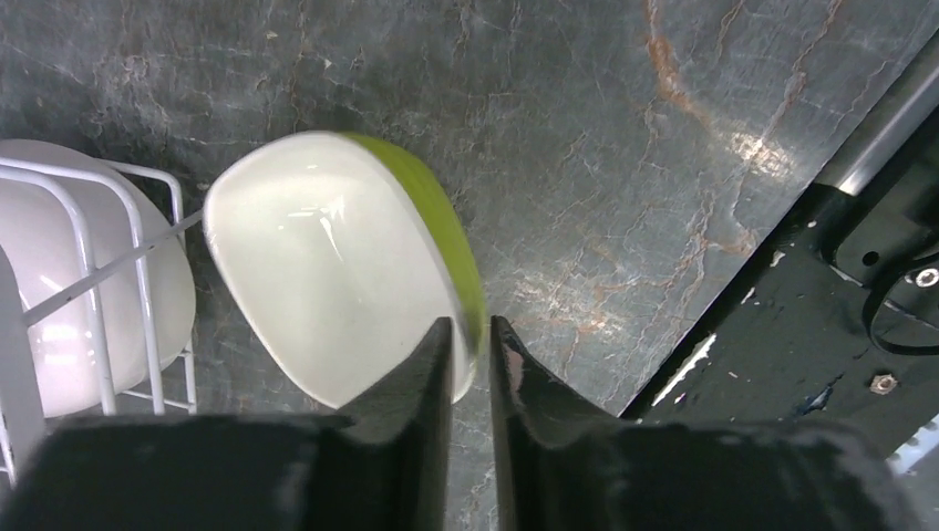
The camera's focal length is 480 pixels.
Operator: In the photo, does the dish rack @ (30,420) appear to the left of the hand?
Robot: Yep.
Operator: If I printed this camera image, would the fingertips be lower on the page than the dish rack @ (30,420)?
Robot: Nope.
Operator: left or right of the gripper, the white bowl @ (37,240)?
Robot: left
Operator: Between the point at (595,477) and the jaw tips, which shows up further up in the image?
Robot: The jaw tips.
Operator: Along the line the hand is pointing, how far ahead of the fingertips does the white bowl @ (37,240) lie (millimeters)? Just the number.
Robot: 25
